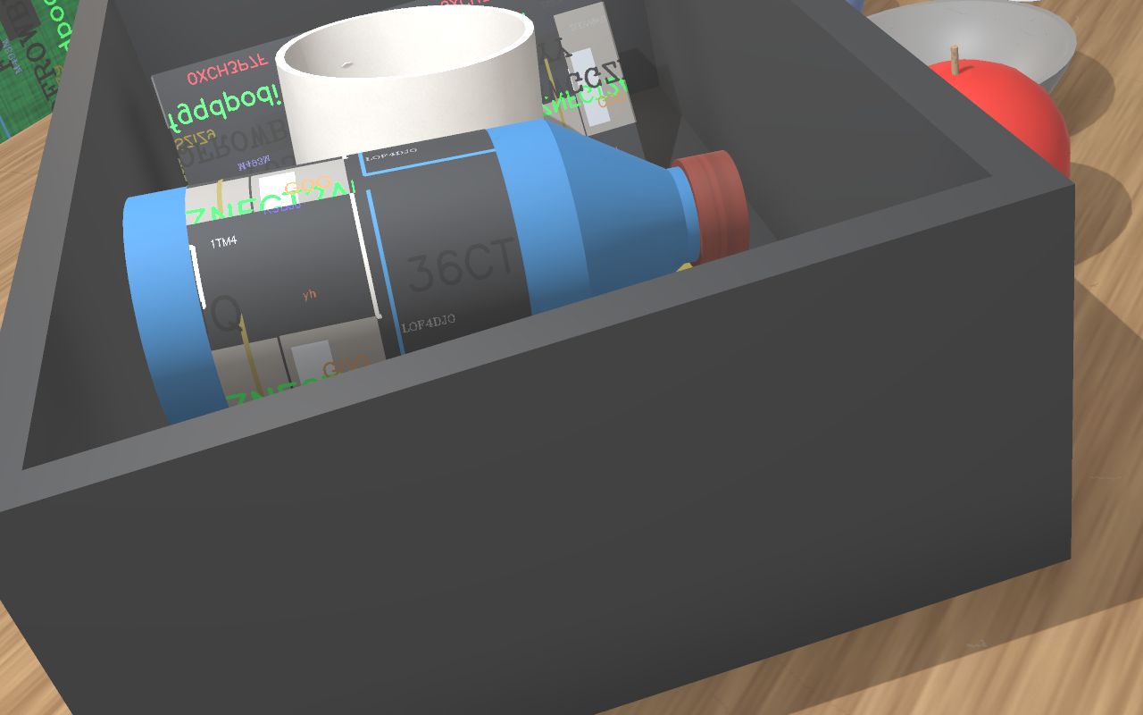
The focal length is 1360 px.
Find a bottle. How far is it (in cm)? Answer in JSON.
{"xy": [403, 253], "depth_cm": 32.6}
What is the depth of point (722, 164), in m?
0.357
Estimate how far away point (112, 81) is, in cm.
53.8
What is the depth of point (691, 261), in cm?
36.6
